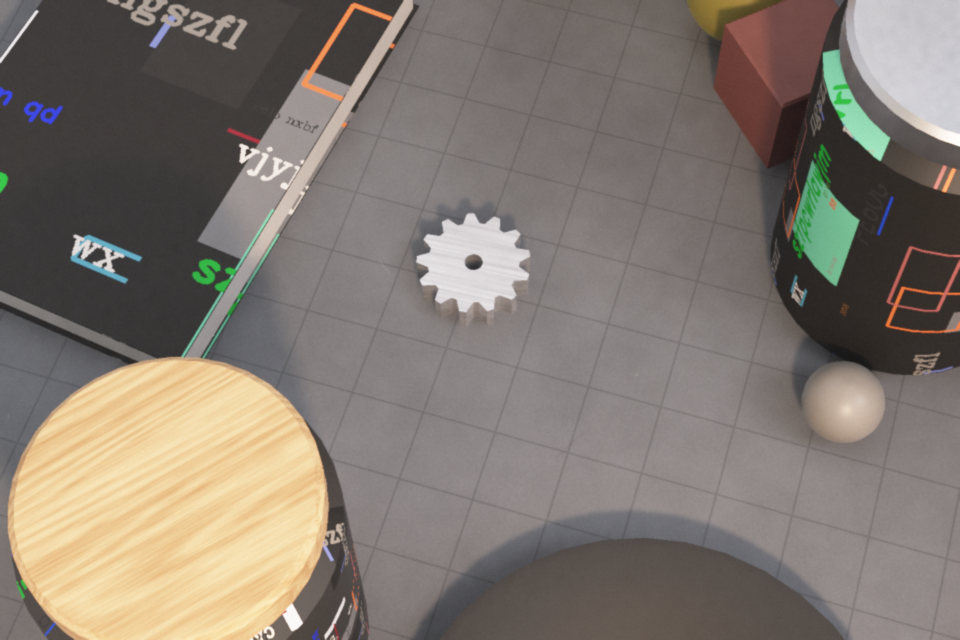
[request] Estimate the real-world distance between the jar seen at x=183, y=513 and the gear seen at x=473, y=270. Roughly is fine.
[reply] 189 mm
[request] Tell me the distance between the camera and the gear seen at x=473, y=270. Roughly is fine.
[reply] 601 mm
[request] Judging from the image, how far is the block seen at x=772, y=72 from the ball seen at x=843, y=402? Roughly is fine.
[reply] 123 mm
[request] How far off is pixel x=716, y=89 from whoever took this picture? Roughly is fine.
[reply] 646 mm
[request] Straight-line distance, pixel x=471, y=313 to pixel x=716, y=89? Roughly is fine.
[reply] 133 mm
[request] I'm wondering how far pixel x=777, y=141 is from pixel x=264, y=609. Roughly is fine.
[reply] 282 mm
